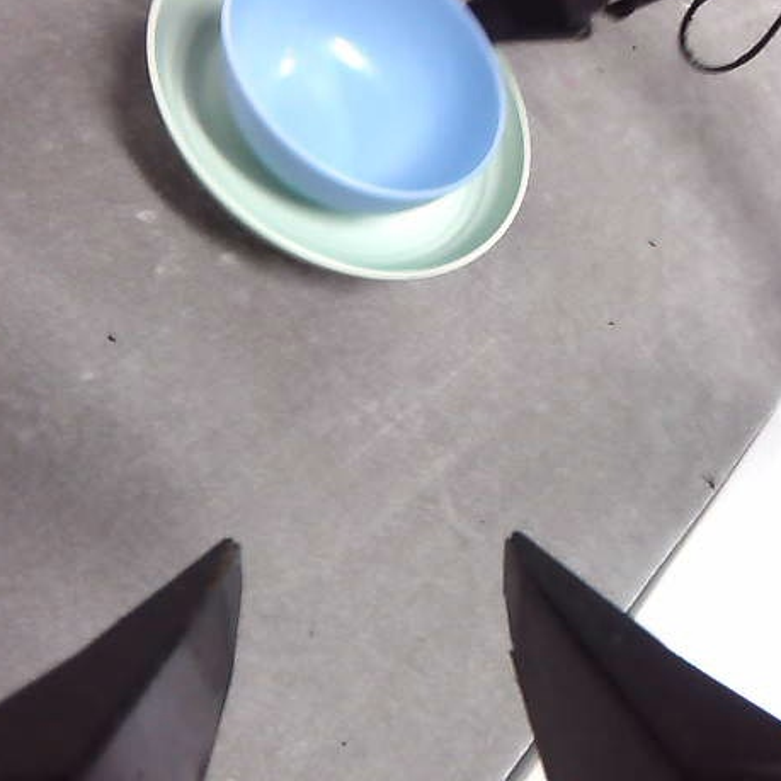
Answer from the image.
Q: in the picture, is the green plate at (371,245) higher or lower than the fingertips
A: Higher.
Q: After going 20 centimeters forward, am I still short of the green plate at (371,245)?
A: Yes.
